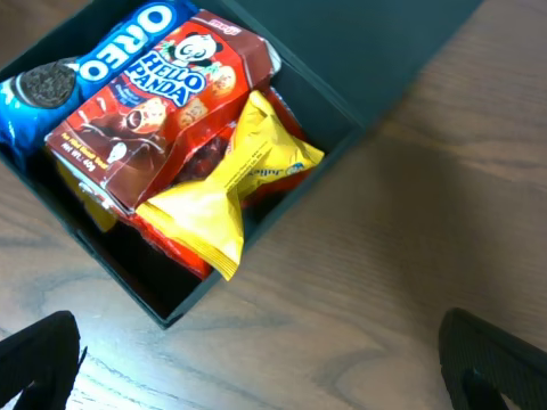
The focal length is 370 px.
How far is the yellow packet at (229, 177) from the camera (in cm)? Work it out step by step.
Real size ≈ 8.0 cm
Edge pixels: (182, 245), (261, 133)
Size in pixels = sqrt((261 - 182)^2 + (245 - 133)^2) = 137 px
Distance from the camera = focal length * real size / size in pixels = 370 * 8.0 / 137 = 21.6 cm
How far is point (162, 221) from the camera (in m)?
0.207
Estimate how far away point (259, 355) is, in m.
0.288
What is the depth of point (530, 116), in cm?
35.5
